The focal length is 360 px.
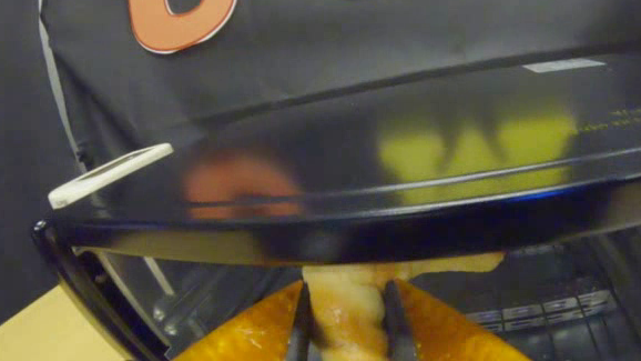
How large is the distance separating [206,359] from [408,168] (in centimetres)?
8.9

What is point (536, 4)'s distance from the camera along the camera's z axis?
0.429 m

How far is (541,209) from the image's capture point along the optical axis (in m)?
0.067

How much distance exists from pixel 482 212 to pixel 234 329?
9.0 centimetres

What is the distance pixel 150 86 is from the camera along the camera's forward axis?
2.279 feet

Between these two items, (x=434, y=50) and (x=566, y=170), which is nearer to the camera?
(x=566, y=170)

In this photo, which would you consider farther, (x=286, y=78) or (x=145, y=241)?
(x=286, y=78)

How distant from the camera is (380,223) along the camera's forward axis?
8.0 cm

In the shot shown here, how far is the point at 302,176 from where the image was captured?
0.120 m

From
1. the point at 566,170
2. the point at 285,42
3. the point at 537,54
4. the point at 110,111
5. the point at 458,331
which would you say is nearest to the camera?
the point at 566,170

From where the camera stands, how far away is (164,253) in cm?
11.1

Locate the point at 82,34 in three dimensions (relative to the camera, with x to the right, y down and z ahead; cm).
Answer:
(-63.1, -40.2, 70.4)

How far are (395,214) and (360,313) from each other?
2.50 inches

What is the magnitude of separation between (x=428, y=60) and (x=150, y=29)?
22.97 inches

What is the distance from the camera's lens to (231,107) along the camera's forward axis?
65.0 centimetres

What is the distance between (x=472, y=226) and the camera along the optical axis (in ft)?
0.242

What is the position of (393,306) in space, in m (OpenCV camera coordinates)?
(0.025, 0.052, 0.121)

